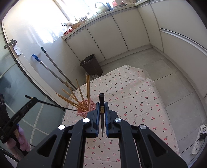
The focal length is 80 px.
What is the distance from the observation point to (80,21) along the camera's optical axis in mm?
919

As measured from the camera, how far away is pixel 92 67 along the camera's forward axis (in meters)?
1.056

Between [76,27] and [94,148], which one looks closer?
[94,148]

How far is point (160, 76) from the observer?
63.5 cm

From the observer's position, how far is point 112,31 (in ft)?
3.030

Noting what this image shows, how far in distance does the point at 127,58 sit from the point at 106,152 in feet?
3.956

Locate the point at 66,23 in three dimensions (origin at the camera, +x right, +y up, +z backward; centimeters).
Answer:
(-73.6, 127.2, -113.6)

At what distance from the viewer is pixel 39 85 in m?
0.437

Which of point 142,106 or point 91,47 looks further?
point 91,47

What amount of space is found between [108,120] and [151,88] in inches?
14.38

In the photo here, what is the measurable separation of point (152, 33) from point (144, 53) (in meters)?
0.372

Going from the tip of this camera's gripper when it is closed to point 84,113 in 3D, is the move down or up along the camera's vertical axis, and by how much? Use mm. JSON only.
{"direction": "down", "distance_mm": 90}

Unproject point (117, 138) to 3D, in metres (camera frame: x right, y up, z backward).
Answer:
(0.064, -0.217, -0.268)

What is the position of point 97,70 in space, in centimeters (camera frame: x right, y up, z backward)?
(-6.3, 20.9, -111.2)

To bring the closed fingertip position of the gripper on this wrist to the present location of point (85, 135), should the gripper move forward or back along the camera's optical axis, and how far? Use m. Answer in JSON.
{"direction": "back", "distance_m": 0.066}

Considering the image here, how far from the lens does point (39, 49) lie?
58.4cm

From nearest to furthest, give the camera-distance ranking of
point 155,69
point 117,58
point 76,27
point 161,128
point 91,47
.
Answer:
point 161,128, point 155,69, point 76,27, point 91,47, point 117,58

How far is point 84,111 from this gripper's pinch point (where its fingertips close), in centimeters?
26.7

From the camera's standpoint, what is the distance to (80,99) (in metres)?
0.565

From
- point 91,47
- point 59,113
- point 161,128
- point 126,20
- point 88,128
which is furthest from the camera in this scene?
point 91,47

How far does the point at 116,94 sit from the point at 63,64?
0.804 meters

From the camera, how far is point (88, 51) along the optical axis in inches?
45.49

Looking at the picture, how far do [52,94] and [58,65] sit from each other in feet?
1.432

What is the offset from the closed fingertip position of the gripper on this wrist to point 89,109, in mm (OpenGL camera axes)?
(-56, -65, -196)

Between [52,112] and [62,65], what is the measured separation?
0.614 meters

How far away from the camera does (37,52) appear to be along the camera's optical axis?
0.553 metres
